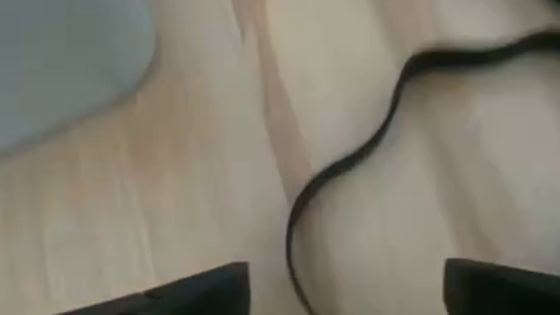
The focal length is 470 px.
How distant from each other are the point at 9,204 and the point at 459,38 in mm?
165

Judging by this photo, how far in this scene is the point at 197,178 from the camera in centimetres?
15.8

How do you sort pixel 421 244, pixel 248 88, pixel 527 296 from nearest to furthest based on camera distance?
1. pixel 527 296
2. pixel 421 244
3. pixel 248 88

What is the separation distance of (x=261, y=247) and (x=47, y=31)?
8.4 cm

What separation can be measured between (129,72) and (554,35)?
0.146 m

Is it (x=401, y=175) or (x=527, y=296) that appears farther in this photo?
(x=401, y=175)

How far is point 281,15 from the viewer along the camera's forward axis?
174 mm

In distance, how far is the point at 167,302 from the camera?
74 millimetres

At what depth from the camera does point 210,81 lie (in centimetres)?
16.8

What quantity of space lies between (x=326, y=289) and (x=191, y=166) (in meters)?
0.060

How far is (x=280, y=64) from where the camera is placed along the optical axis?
0.552 ft

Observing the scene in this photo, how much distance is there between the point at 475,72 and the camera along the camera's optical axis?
0.528 ft

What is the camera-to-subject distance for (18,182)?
0.163 metres

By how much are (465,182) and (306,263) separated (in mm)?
58

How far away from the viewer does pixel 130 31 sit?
0.494ft

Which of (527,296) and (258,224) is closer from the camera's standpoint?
(527,296)

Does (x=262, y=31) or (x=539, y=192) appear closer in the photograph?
(x=539, y=192)

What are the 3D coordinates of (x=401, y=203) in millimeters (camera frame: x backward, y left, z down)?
(-149, -39, 15)

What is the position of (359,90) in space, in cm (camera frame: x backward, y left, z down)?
(-16.2, -2.8, -2.3)

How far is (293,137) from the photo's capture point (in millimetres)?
159

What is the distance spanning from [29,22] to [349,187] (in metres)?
0.099

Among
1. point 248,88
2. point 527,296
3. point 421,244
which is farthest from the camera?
point 248,88

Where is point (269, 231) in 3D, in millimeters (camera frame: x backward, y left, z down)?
(-150, 3, 24)
